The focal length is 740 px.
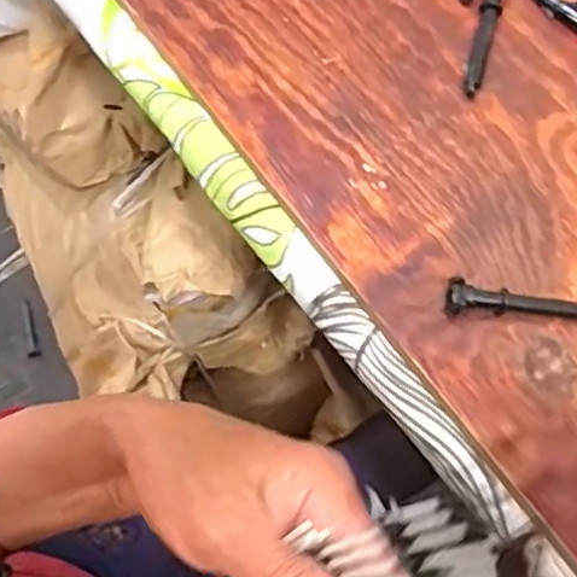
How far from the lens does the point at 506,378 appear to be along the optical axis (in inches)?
15.85

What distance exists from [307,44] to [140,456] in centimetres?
29.1

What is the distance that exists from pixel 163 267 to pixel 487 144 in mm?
332

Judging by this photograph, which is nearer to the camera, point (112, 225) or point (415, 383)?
point (415, 383)

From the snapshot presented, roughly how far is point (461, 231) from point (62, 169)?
1.826 ft

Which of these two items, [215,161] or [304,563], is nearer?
[304,563]

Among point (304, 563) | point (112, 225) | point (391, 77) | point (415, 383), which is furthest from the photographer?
point (112, 225)

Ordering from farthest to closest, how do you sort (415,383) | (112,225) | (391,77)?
1. (112,225)
2. (391,77)
3. (415,383)

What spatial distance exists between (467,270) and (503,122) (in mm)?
104

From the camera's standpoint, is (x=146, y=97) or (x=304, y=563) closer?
(x=304, y=563)

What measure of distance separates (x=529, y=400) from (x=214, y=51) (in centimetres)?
28.9

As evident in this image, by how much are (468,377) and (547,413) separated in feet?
0.144

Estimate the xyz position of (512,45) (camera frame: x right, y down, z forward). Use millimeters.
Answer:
(146, -159, 472)

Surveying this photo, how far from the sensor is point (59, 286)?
989 mm

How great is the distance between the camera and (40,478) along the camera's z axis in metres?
0.337

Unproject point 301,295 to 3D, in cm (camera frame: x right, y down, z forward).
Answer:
(0.8, 0.3, 44.9)

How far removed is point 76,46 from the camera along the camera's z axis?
0.726 m

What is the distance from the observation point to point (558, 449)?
390mm

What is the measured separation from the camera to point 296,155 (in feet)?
1.473

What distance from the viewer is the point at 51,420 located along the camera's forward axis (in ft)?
1.091

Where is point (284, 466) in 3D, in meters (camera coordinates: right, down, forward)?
(-0.001, 0.066, 0.287)

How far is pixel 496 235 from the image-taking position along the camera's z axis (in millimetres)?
427

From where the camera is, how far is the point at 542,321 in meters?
0.411
